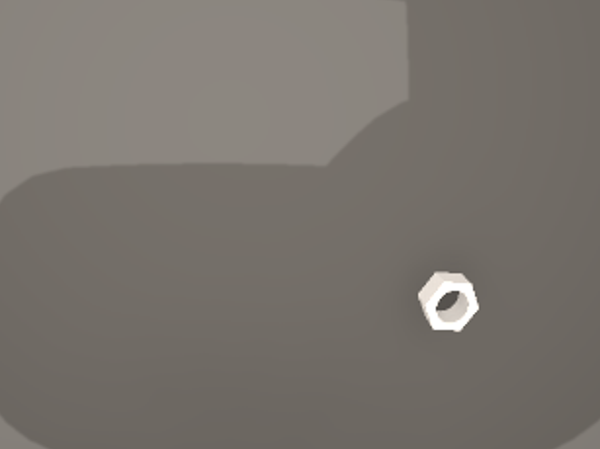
[request] Which of point x=55, y=24 and point x=372, y=410 is the camera farther from?
[reply] point x=372, y=410
[request] What depth does the camera see the nut near x=458, y=309 at? (Unit: cm)
[reply] roughly 9.0 centimetres
[request] Need depth of point x=411, y=131 from the camera. (Unit: cm)
[reply] roughly 8.2 centimetres
[request] Along the viewing direction, how far away is point x=292, y=250? (Unit: cm)
[reply] roughly 8.6 centimetres
[request] Where along the depth axis is point x=516, y=0, counting from the camera? (Unit: cm)
[reply] roughly 7.6 centimetres
[request] Tell me how far into the scene point x=77, y=112 sits, measured from the camera. (Unit: cm)
[reply] roughly 7.5 centimetres
[request] What depth does the camera see point x=51, y=108 at? (Unit: cm)
[reply] roughly 7.5 centimetres
